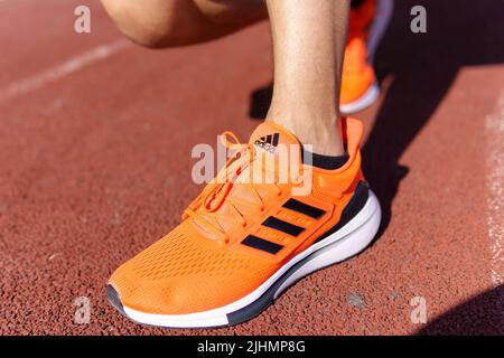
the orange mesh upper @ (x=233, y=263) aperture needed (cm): 9.7
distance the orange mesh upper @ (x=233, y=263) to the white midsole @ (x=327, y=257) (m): 0.101
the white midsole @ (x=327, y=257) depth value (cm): 82.6
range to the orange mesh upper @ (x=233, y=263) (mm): 778
